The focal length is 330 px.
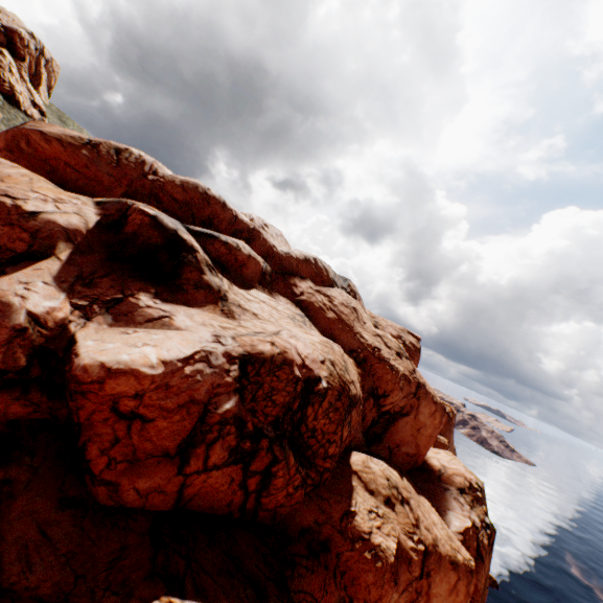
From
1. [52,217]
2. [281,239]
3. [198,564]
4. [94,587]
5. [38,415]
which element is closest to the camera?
[94,587]

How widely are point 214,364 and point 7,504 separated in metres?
8.54

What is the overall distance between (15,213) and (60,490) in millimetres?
13842

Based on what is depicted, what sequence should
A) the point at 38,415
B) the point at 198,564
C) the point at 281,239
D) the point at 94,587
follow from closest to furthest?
1. the point at 94,587
2. the point at 198,564
3. the point at 38,415
4. the point at 281,239

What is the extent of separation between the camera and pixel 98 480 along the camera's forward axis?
1313 centimetres

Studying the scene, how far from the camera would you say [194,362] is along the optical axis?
15.2 metres

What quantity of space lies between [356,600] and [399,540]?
417 centimetres

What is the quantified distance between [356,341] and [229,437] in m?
18.6

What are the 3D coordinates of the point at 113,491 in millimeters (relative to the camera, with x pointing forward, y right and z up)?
(13267, -7564, -7646)

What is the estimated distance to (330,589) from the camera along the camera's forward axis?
1673cm

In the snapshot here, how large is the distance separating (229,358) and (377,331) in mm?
22815

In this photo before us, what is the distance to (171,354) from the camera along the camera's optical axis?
1496 cm

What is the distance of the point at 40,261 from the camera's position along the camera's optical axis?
1676cm

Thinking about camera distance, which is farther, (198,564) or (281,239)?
(281,239)

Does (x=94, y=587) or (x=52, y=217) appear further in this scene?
(x=52, y=217)

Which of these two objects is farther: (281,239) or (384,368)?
(281,239)

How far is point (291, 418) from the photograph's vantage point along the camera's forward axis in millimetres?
17411

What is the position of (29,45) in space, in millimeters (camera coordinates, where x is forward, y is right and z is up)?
(68337, -55589, 52328)

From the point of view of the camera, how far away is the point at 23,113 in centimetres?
6518

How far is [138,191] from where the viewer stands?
26672 mm

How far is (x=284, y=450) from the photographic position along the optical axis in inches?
641

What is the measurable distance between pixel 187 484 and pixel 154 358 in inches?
223

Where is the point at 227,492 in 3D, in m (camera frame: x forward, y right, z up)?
(15.51, -3.48, -8.95)
